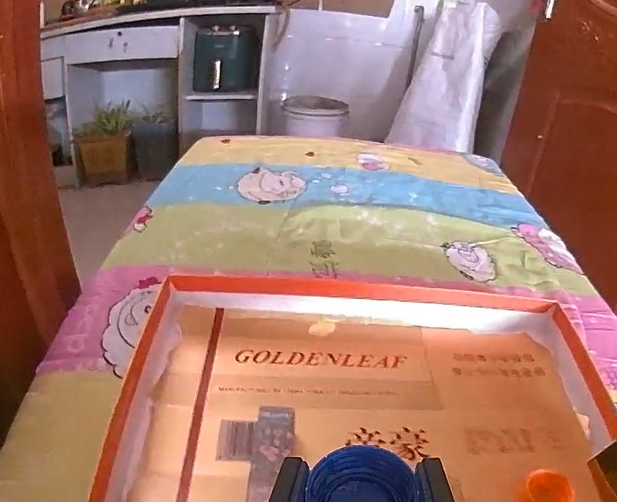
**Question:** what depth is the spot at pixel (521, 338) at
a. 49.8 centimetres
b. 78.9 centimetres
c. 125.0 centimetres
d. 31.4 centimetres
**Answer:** d. 31.4 centimetres

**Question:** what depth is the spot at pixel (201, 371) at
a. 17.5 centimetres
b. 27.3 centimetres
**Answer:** b. 27.3 centimetres

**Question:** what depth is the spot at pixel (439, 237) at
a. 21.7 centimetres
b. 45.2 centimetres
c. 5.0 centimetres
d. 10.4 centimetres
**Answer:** b. 45.2 centimetres

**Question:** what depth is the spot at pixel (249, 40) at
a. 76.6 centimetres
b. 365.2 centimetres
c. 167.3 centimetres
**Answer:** c. 167.3 centimetres

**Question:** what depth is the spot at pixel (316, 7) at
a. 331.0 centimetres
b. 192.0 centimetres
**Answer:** b. 192.0 centimetres

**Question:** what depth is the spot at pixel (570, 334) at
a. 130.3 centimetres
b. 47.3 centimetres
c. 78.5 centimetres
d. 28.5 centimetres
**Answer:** d. 28.5 centimetres

